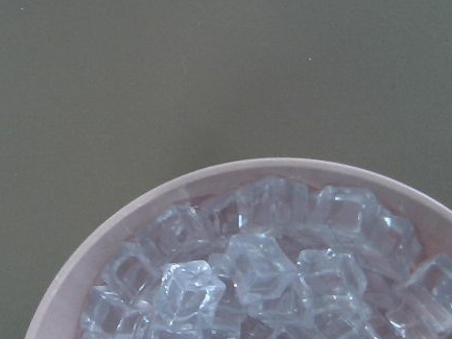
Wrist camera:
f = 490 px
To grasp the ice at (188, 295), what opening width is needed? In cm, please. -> 3 cm
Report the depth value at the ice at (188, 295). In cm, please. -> 22 cm
